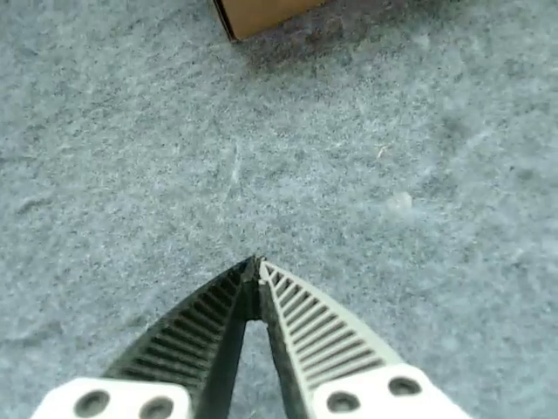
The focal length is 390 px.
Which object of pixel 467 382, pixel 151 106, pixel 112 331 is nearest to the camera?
pixel 467 382

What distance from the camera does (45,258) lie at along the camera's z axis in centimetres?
16.1

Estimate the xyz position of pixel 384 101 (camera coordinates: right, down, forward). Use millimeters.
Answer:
(42, -43, 155)

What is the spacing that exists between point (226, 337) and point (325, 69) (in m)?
0.115

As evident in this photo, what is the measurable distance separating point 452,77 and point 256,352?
12.8 centimetres

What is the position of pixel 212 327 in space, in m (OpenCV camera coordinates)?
(-0.016, 0.029, 0.098)

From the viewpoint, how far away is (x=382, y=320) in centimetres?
13.7

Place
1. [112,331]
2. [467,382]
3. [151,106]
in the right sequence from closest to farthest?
1. [467,382]
2. [112,331]
3. [151,106]

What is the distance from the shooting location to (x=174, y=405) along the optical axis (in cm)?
7.1

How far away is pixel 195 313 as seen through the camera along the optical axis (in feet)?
0.333

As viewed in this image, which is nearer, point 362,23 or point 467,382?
point 467,382

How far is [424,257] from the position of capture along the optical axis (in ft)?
0.459

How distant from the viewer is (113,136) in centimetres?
16.9

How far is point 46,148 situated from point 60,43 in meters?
0.053

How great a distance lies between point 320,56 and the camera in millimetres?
164

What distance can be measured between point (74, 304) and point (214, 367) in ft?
0.308

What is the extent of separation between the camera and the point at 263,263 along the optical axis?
0.412ft

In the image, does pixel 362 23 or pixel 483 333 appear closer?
pixel 483 333

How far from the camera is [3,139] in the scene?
6.98 inches

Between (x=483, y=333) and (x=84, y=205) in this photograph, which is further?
(x=84, y=205)

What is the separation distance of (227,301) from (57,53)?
0.152 m

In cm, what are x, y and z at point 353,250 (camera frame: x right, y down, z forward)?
(2.8, 1.5, 14.4)
